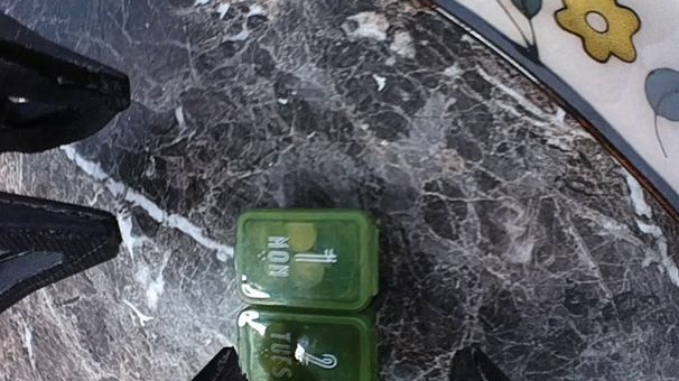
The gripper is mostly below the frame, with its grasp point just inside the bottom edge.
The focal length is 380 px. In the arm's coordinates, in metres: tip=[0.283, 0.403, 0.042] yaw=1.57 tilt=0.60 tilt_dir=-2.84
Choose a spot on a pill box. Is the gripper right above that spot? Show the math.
Pill box: at (306, 318)
Going straight down, the gripper lands at: (352, 363)
Offset right in the picture: about -0.013 m
Offset up in the picture: about 0.012 m
Picture right, in the arm's axes = (cos(yaw), sin(yaw)) = (cos(1.57), sin(1.57)) = (0.001, 1.000)
Picture up, in the arm's axes = (-sin(yaw), cos(yaw)) = (-1.000, 0.001)
Move = offset right * picture right + offset up * picture up = -0.013 * (0.001, 1.000) + 0.012 * (-1.000, 0.001) = (-0.012, -0.013) m
Target = tip + move = (0.283, 0.403) + (-0.012, -0.013) = (0.271, 0.390) m
Distance to move = sqrt((-0.012)^2 + (-0.013)^2) = 0.018 m
Lined up (within 0.02 m)? 0.018 < 0.02, so yes
